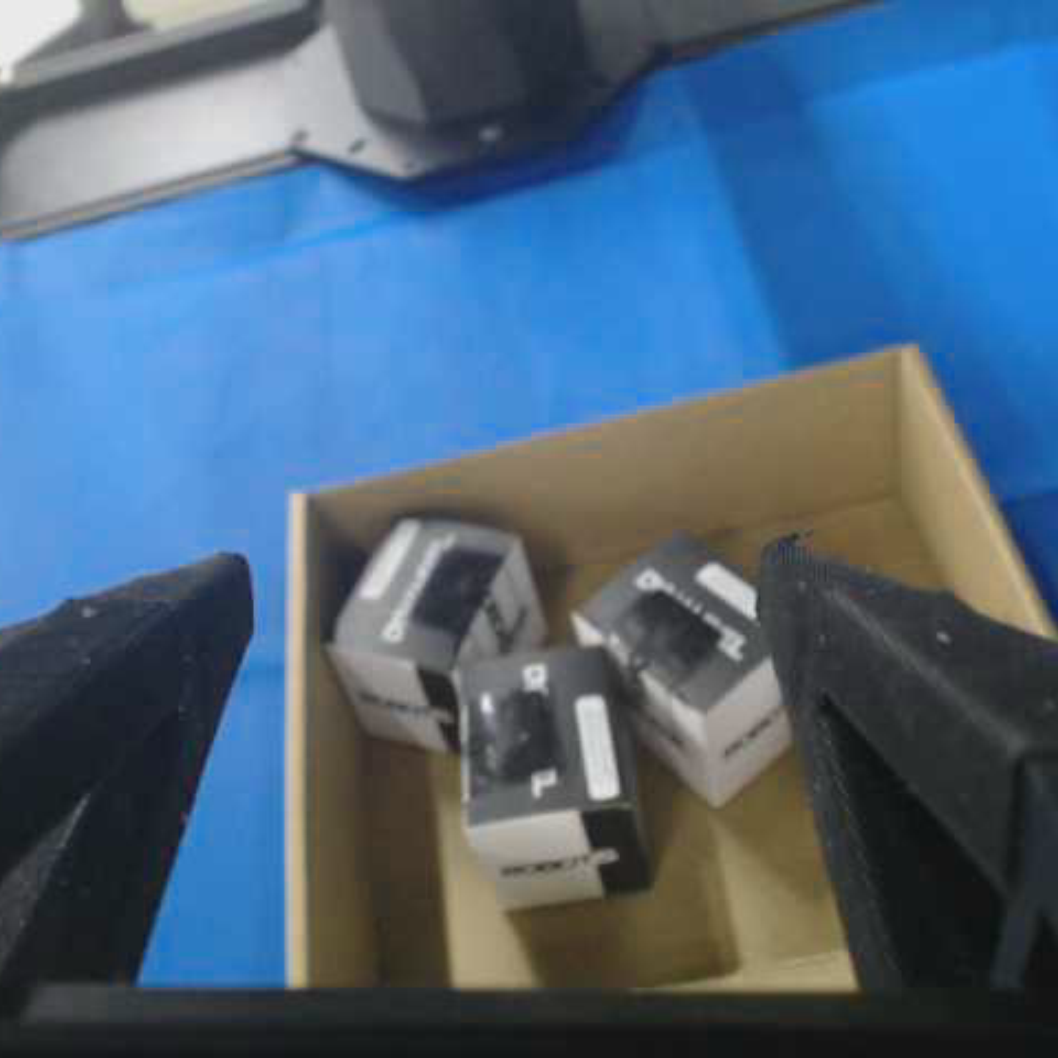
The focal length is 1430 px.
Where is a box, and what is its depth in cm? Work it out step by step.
Location: (556, 836)
Opposite edges: (530, 650), (565, 901)
Size in the image = √((565 - 530)² + (901 - 650)²) = 253 px
Actual size ≈ 7.6 cm
Distance = focal length × actual size / size in the image = 1430 × 7.6 / 253 = 43.0 cm
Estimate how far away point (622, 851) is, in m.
0.419
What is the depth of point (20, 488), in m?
0.633
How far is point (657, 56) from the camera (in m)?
0.711
